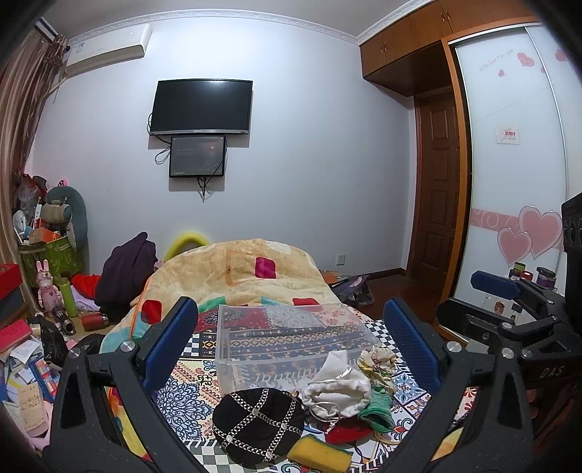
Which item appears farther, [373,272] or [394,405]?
[373,272]

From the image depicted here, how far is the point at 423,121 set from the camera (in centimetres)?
187.6

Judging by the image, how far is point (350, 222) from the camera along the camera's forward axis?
6.563ft

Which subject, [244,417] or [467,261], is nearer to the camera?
[244,417]

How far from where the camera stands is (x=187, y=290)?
0.72m

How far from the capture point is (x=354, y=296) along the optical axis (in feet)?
5.31

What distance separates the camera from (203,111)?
4.304 feet

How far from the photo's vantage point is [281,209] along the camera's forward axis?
5.740ft

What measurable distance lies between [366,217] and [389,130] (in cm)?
95.9

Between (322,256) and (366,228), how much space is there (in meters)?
0.53

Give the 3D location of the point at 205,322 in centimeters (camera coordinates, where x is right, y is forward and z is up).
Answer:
(-20.9, 48.3, -21.1)

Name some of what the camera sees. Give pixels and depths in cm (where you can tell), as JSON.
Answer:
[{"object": "yellow sponge", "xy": [320, 453]}, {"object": "wardrobe", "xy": [517, 153]}, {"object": "black cap", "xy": [258, 418], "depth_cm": 18.9}]

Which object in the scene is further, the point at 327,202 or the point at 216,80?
the point at 327,202

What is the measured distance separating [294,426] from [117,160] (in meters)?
1.82

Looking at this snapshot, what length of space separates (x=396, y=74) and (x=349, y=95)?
1.788 feet

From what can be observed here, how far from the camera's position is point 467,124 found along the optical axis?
91.1 cm

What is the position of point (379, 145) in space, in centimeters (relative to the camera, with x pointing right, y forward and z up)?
(86.0, 194.8, 87.6)

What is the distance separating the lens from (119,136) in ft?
3.87
